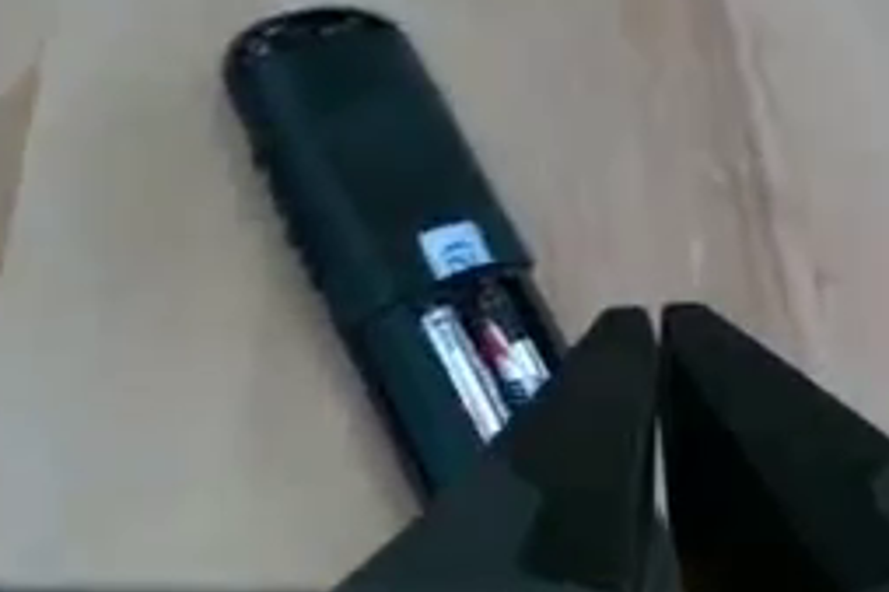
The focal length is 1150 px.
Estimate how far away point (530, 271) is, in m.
0.216
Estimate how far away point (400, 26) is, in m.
0.265
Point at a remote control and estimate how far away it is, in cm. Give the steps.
Pixel: (390, 246)
Edge pixels: (309, 278), (491, 188)
Apparent size = √((491 − 309)² + (278 − 188)²) = 203 px
Physical size ≈ 3.8 cm
Depth = focal length × physical size ÷ apparent size = 1150 × 3.8 ÷ 203 = 21.5 cm
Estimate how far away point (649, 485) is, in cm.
7.0
